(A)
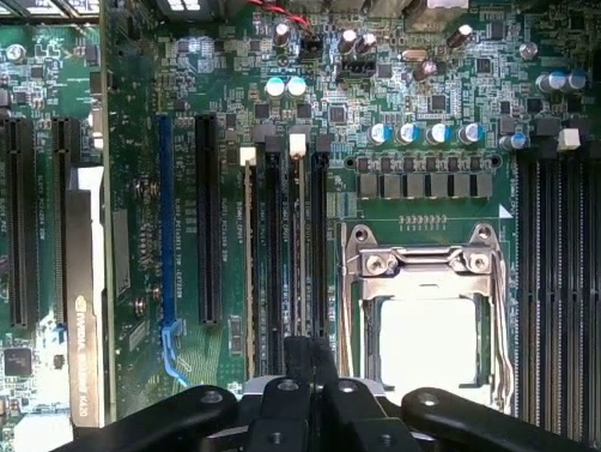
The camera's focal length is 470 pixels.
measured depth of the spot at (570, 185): 22 cm.
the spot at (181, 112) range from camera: 20 cm.
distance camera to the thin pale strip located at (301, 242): 21 cm.
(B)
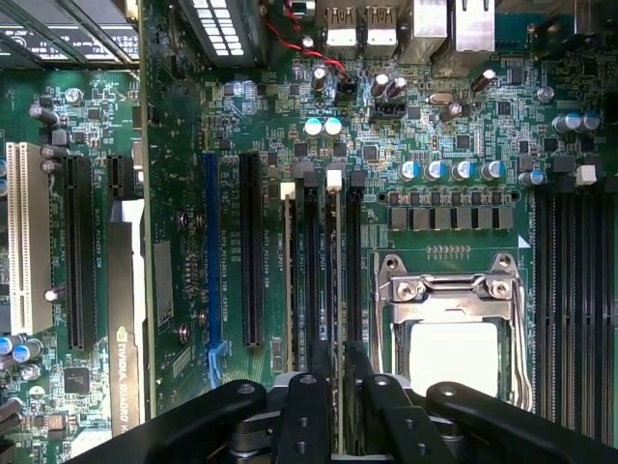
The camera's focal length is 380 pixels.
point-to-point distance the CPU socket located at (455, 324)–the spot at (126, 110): 19 cm.
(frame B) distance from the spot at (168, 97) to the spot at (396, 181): 11 cm.
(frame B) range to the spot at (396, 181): 18 cm.
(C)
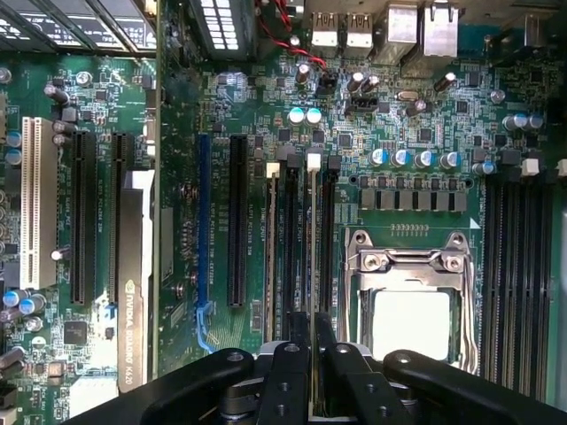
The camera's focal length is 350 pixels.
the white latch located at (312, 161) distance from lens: 17 cm.
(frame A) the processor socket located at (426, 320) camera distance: 21 cm.
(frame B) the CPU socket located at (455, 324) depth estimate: 18 cm.
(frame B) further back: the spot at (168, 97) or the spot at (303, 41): The spot at (303, 41).
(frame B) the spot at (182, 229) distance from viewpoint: 14 cm.
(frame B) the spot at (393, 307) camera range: 18 cm.
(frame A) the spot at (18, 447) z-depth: 20 cm.
